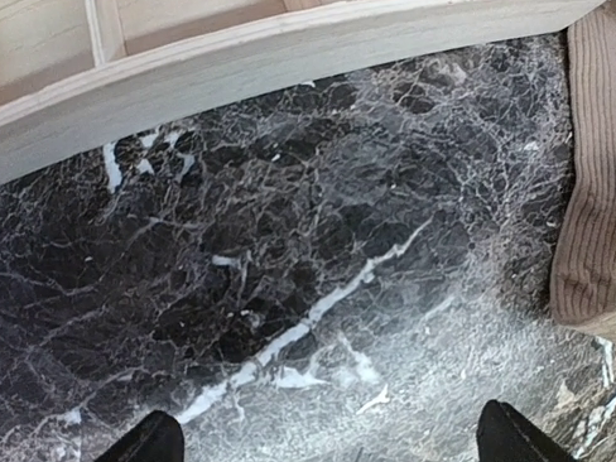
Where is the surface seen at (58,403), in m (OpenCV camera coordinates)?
(-0.104, 0.073, 0.152)

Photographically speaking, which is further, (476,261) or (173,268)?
(476,261)

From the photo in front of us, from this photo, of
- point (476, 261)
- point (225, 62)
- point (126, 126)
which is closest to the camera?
point (225, 62)

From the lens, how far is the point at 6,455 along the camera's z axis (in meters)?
0.145

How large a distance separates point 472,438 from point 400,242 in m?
0.103

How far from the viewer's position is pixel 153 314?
6.35 inches

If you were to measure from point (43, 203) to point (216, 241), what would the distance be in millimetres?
75

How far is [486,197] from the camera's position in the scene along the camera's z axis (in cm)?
18.8

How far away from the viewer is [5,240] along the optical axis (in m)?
0.151

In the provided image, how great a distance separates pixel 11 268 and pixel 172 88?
0.335 feet

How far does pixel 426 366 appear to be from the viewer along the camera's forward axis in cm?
17.9

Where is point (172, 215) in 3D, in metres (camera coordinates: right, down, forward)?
(-0.053, -0.006, 0.164)

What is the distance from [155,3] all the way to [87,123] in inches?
2.80

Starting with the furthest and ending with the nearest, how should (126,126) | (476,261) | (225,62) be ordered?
(476,261) > (126,126) > (225,62)

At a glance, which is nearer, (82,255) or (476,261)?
(82,255)

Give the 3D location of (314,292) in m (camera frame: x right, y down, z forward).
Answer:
(0.003, 0.024, 0.172)

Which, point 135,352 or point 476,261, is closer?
point 135,352

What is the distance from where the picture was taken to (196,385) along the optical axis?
0.533 ft

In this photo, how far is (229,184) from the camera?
169 millimetres

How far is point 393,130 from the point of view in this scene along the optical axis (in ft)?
0.595

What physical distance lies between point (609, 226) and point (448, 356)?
0.375ft

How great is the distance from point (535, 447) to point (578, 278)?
0.516 feet

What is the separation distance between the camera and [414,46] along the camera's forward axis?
16.8 centimetres
